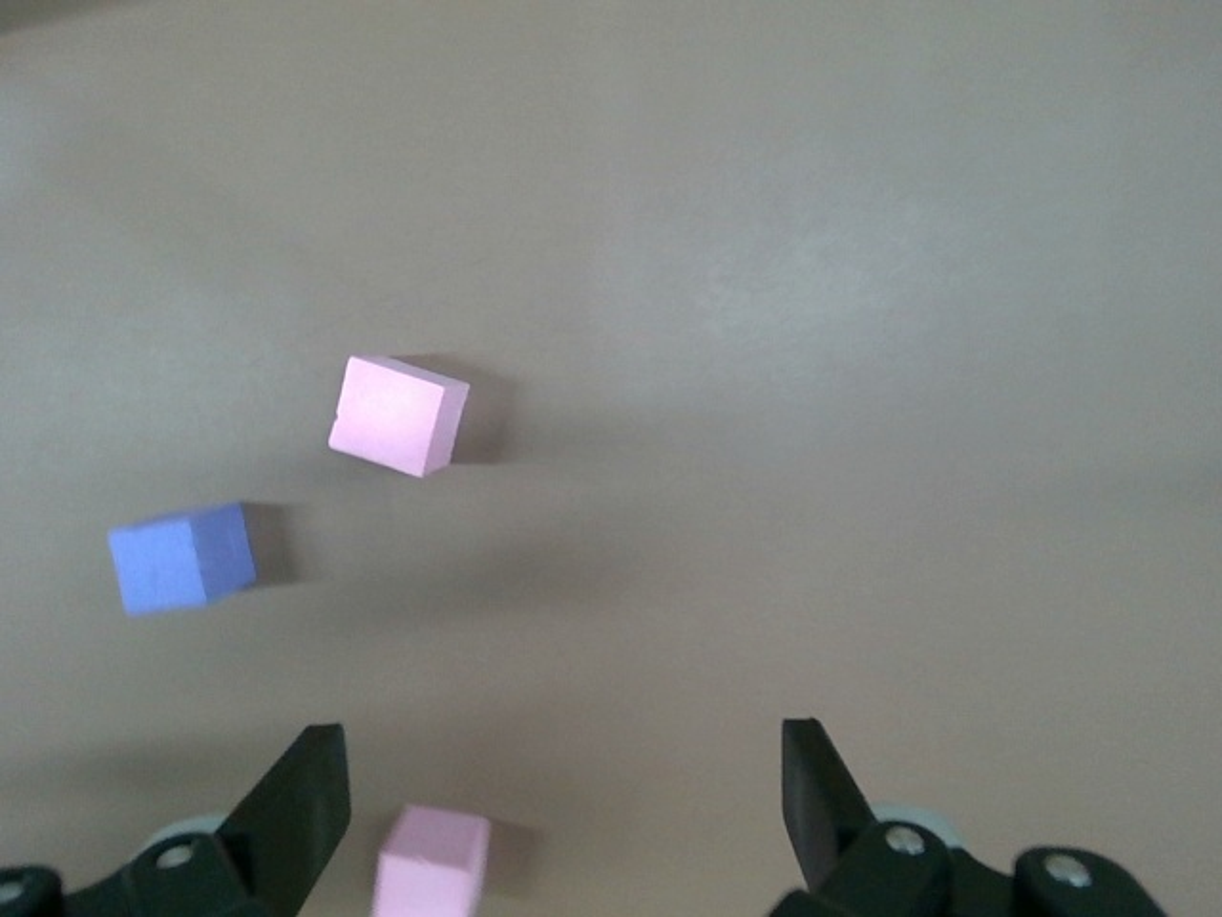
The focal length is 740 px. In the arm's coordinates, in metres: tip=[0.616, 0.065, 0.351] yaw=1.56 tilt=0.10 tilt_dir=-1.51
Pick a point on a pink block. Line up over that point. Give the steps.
Pink block: at (396, 415)
Going straight down, the gripper lands at: (645, 484)
Gap right in the image ≈ -0.150 m
Gap up in the image ≈ 0.053 m
Image right, in the arm's axes = (cos(yaw), sin(yaw)) = (cos(1.56), sin(1.56)) = (0.011, 1.000)
Image up, in the arm's axes = (-sin(yaw), cos(yaw)) = (-1.000, 0.011)
Move = gap right · image right + gap up · image up = -0.150 · (0.011, 1.000) + 0.053 · (-1.000, 0.011) = (-0.055, -0.149) m
New position = tip + move = (0.616, 0.065) + (-0.055, -0.149) = (0.561, -0.084) m
Length of the move = √((-0.055)² + (-0.149)²) = 0.159 m
Lined up already (within 0.02 m)? 0.159 ≥ 0.02, so no
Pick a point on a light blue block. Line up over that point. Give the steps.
Light blue block: at (188, 558)
Going straight down, the gripper lands at: (645, 484)
Gap right in the image ≈ -0.297 m
Gap up in the image ≈ -0.038 m
Image right, in the arm's axes = (cos(yaw), sin(yaw)) = (cos(1.56), sin(1.56)) = (0.011, 1.000)
Image up, in the arm's axes = (-sin(yaw), cos(yaw)) = (-1.000, 0.011)
Move = gap right · image right + gap up · image up = -0.297 · (0.011, 1.000) + (-0.038) · (-1.000, 0.011) = (0.035, -0.297) m
New position = tip + move = (0.616, 0.065) + (0.035, -0.297) = (0.651, -0.232) m
Length of the move = √(0.035² + (-0.297)²) = 0.299 m
Lined up already (within 0.02 m)? 0.299 ≥ 0.02, so no
